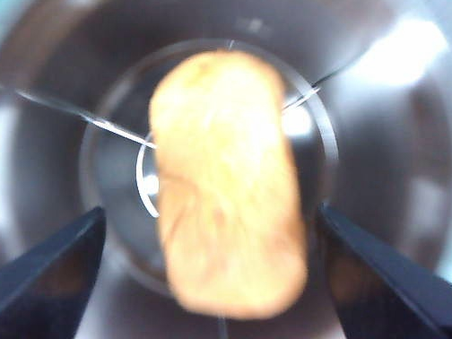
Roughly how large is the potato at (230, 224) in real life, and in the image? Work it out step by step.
Actual span ~ 8.5 cm
Edges: (206, 53), (244, 318)
Apparent span = sqrt((244 - 206)**2 + (318 - 53)**2) = 268 px
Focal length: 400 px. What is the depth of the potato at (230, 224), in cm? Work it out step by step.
Depth = focal length * actual span / apparent span = 400 * 8.5 / 268 = 12.7 cm
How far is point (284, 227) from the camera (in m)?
0.126
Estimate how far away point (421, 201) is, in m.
0.135
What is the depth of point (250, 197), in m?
0.126
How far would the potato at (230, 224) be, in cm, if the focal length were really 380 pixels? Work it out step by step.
Depth = focal length * actual span / apparent span = 380 * 8.5 / 268 = 12.1 cm
